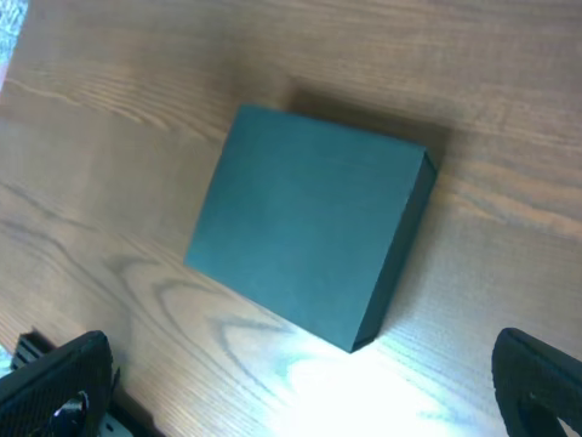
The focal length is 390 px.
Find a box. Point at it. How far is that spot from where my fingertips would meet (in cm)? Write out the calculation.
Where the fingertips would meet: at (294, 361), depth ~ 9.5 cm
Box: at (308, 220), depth ~ 35.9 cm
Ahead = object depth - fingertip depth = 35.9 - 9.5 = 26.4 cm
Right of the fingertips ~ 1.2 cm
Down from the fingertips ~ -3.1 cm
Total distance = sqrt(ahead**2 + right**2 + down**2) = sqrt(26.4**2 + 1.2**2 + (-3.1)**2) = 26.6 cm
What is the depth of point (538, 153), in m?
0.355
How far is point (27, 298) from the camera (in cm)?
67.7
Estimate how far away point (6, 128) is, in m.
0.783
